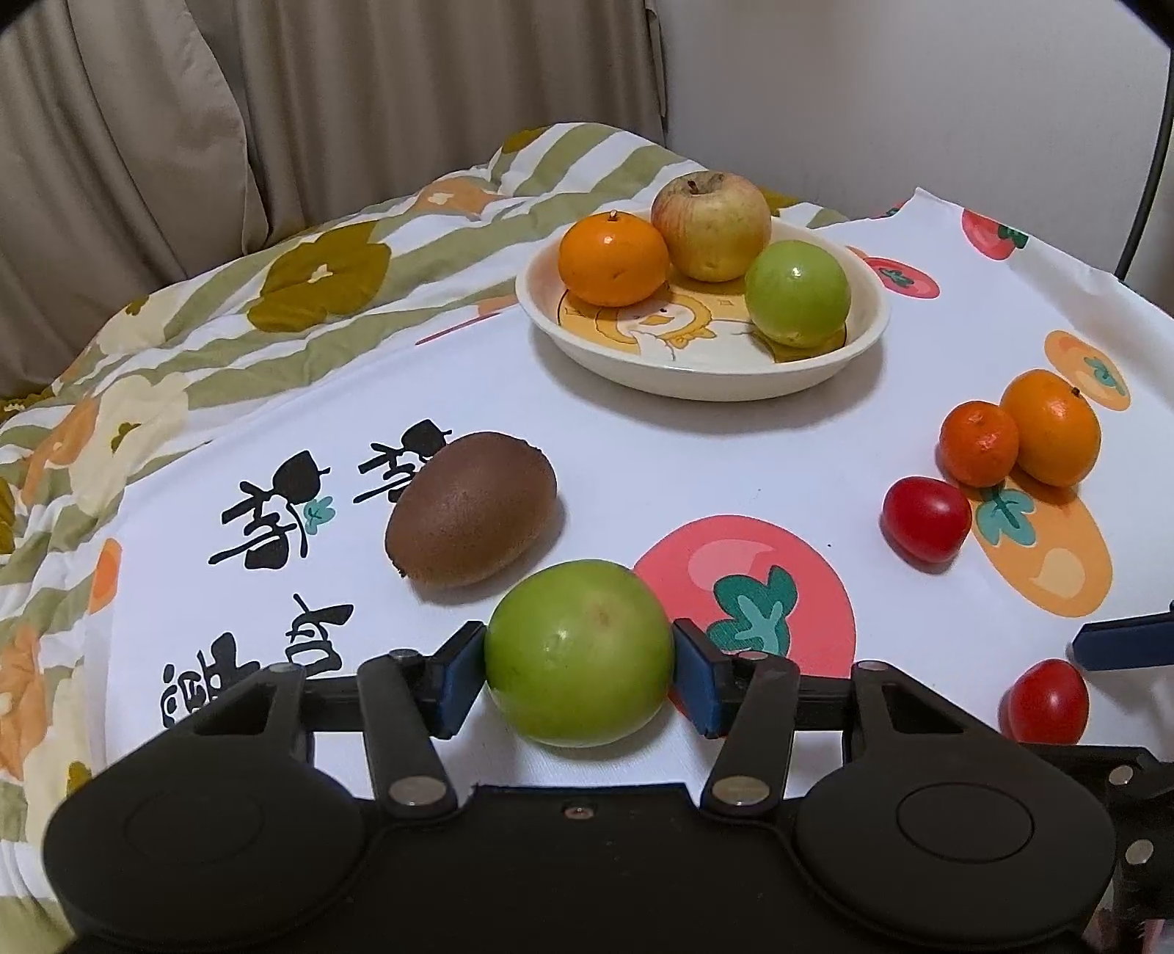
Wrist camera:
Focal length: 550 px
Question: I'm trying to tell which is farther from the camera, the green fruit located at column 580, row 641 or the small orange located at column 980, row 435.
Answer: the small orange

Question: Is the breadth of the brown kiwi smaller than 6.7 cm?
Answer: yes

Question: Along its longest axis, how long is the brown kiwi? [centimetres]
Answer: 6.4 cm

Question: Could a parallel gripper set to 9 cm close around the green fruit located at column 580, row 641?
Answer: yes

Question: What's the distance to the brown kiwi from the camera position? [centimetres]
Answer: 17.6 cm

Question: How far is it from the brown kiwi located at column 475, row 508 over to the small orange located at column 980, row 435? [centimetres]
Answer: 20.3 cm

